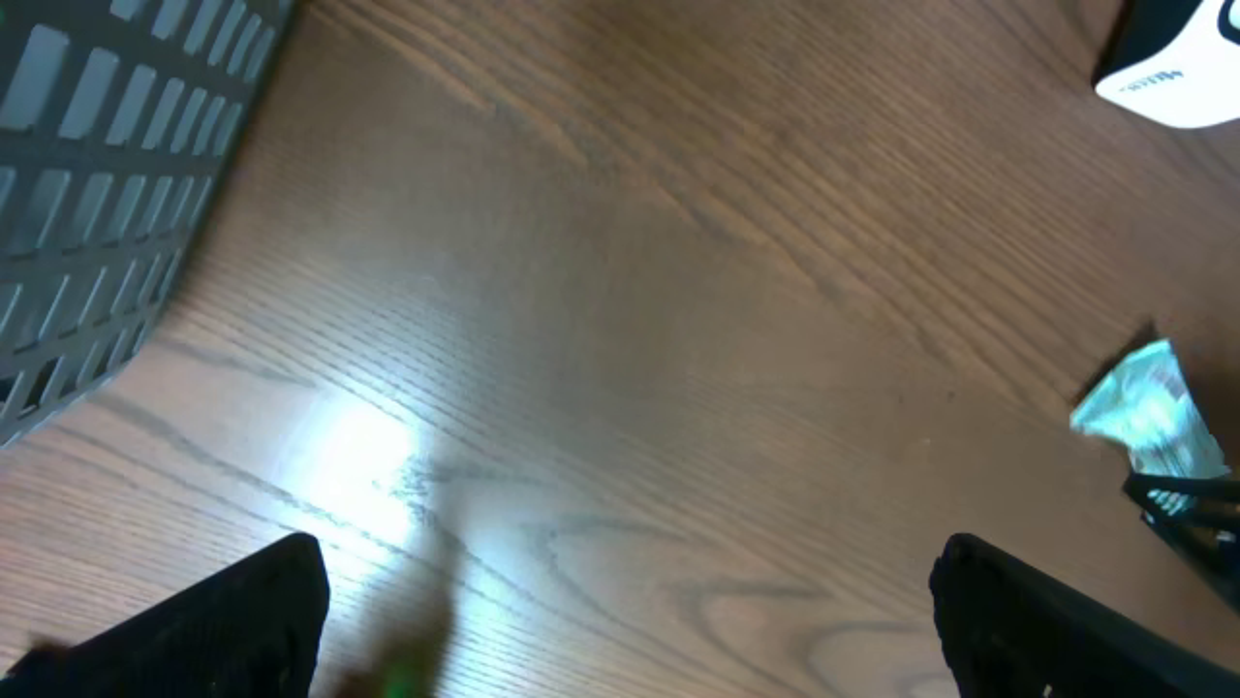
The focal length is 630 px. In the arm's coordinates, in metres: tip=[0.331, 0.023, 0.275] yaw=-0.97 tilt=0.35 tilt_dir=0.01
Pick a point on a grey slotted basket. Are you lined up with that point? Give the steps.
Grey slotted basket: at (130, 74)
Where the gripper would land: (526, 326)
Offset right in the picture ≈ -0.125 m
Offset up in the picture ≈ 0.099 m
Picture right, in the arm's axes = (cos(yaw), sin(yaw)) = (cos(-0.97), sin(-0.97)) = (0.565, -0.825)
Picture up, in the arm's axes = (-sin(yaw), cos(yaw)) = (0.825, 0.565)
Move = offset right × picture right + offset up × picture up = -0.125 × (0.565, -0.825) + 0.099 × (0.825, 0.565) = (0.011, 0.159) m
Target = tip + move = (0.331, 0.023) + (0.011, 0.159) = (0.342, 0.182) m
Length of the move = √(0.011² + 0.159²) = 0.159 m
Lined up (within 0.02 m)? 0.159 ≥ 0.02, so no
